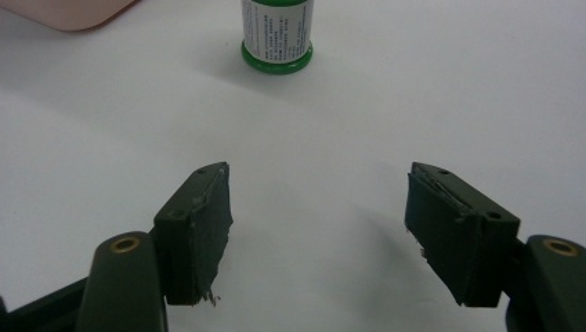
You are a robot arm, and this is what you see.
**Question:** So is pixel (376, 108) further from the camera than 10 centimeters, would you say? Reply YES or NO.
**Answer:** YES

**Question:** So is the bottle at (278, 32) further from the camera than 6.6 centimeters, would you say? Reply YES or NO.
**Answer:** YES

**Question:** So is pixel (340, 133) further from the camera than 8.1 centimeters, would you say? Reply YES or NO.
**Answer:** YES

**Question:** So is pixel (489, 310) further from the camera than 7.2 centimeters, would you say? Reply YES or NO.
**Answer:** YES

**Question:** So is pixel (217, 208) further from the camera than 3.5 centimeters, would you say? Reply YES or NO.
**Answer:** YES

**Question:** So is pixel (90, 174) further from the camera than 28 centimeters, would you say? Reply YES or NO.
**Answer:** NO

